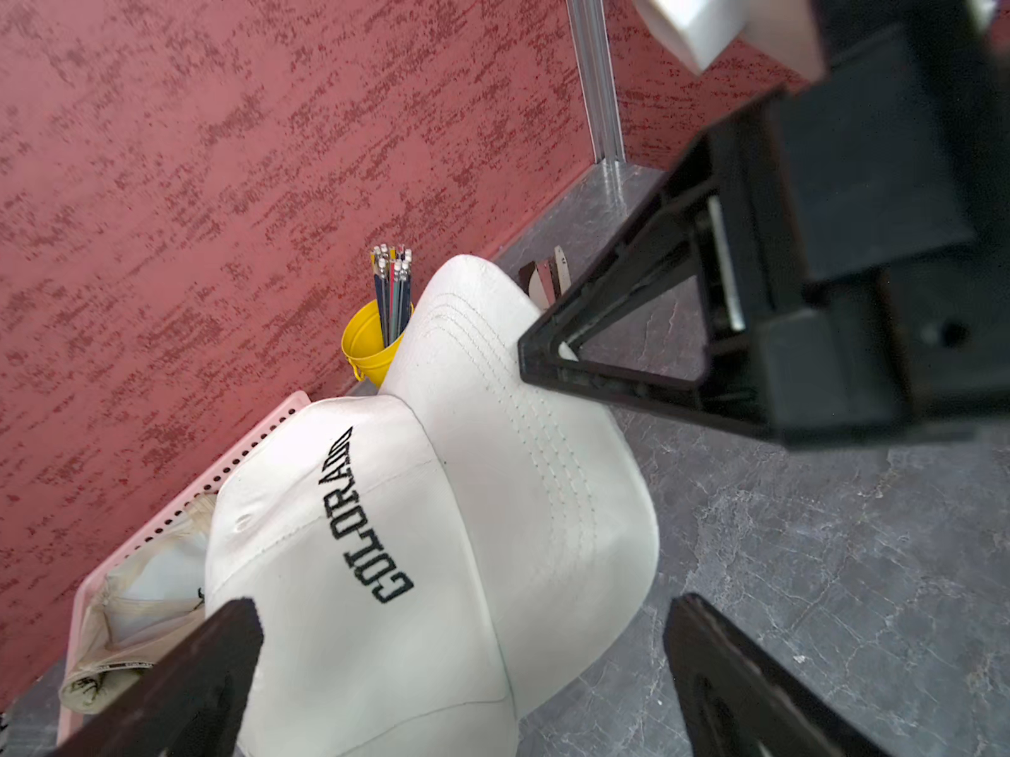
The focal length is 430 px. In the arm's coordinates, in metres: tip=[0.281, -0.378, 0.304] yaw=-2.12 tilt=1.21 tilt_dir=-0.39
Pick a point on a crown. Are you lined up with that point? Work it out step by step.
Crown: at (384, 523)
Where the gripper would land if lowered straight down: (627, 720)
Gap right in the picture ≈ -0.051 m
Gap up in the picture ≈ 0.045 m
Picture right, in the arm's axes = (cos(yaw), sin(yaw)) = (cos(-2.12), sin(-2.12)) = (-0.522, -0.853)
Picture up, in the arm's axes = (-sin(yaw), cos(yaw)) = (0.853, -0.522)
Move = gap right * picture right + gap up * picture up = -0.051 * (-0.522, -0.853) + 0.045 * (0.853, -0.522) = (0.065, 0.020) m
New position = tip + move = (0.281, -0.378) + (0.065, 0.020) = (0.346, -0.358) m
Distance to move = sqrt(0.065^2 + 0.020^2) = 0.068 m
Lined up (within 0.02 m)? 0.068 >= 0.02, so no
